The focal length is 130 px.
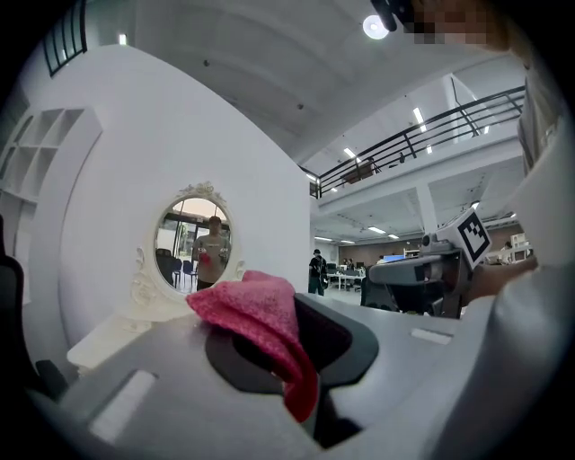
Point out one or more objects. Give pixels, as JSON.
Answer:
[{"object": "cloth", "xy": [261, 319]}]

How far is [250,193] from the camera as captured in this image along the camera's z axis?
3.232 feet

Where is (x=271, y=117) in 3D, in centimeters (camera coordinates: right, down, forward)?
(-54.4, -397.9, 409.3)

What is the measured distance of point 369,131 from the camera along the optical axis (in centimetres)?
395.4

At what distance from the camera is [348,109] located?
314.8 cm

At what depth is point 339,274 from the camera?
5666 millimetres

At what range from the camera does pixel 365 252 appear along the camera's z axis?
18.753ft

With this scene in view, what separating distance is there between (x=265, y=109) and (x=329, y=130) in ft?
7.694

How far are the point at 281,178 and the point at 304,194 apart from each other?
293 mm

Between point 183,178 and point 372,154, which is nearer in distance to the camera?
point 183,178

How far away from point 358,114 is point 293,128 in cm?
237.9

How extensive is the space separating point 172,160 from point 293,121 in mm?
4998

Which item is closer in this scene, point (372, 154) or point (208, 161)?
point (208, 161)

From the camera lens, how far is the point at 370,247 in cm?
570.9

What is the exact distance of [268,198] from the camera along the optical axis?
107.5cm

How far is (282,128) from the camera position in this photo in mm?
4528

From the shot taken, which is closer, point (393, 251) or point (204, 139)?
point (204, 139)

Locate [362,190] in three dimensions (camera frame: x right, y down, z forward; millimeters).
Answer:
(1680, -819, 2718)
